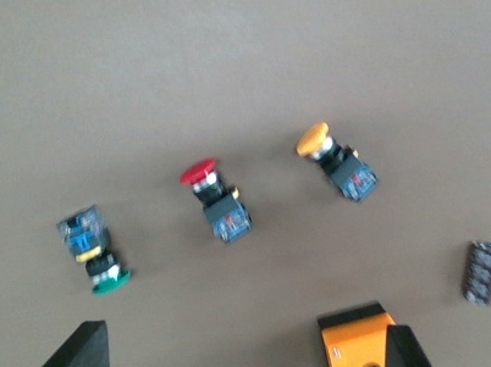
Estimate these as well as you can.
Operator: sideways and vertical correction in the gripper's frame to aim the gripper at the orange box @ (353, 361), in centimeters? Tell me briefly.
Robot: You'd move 8.2 cm to the right and 16.3 cm down.
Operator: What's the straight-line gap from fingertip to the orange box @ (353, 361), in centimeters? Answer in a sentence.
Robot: The orange box @ (353, 361) is located 32.8 cm from the end effector's fingertips.
